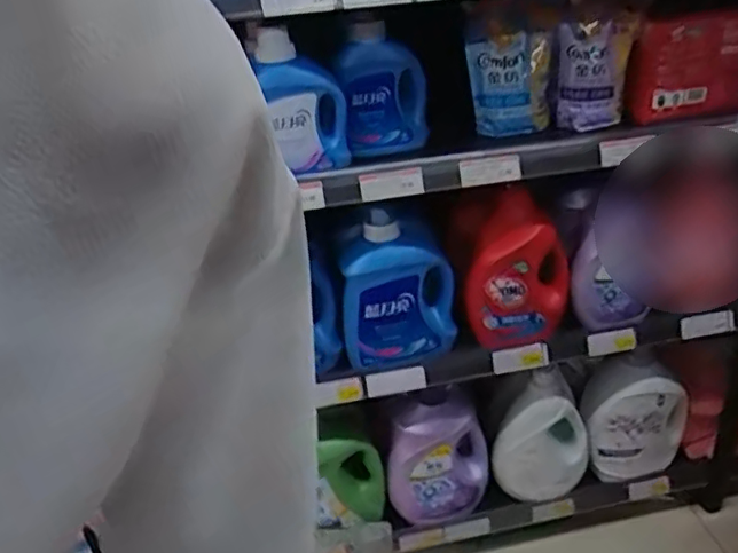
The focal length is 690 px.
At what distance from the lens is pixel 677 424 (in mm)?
1406

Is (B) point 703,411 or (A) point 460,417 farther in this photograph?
(B) point 703,411

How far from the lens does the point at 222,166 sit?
237mm

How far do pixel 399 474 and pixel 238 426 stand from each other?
1.09 metres

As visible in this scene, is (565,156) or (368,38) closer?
(368,38)

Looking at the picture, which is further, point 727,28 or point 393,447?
point 393,447

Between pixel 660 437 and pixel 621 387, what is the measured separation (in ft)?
0.46

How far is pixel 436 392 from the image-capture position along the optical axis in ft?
4.37

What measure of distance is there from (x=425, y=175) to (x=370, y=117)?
139mm

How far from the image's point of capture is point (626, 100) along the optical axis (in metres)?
1.18

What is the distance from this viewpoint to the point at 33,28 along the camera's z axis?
0.19 meters

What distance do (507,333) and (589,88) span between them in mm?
439

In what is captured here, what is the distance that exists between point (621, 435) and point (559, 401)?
0.18 m

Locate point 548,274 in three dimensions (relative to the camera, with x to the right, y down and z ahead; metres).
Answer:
(0.317, -0.004, 1.212)

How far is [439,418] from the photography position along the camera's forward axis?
1.32m

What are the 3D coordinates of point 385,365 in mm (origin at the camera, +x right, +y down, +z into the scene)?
(29, 154, 1199)

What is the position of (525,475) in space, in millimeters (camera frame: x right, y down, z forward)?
(312, 398, 1381)

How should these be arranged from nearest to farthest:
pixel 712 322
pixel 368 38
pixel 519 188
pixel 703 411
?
pixel 368 38 → pixel 519 188 → pixel 712 322 → pixel 703 411

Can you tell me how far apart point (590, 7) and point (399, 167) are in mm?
432

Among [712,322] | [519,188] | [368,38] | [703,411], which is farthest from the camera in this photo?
[703,411]

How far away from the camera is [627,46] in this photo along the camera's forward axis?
1.11 meters

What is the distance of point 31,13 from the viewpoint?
0.629 ft

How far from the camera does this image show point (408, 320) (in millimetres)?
1179
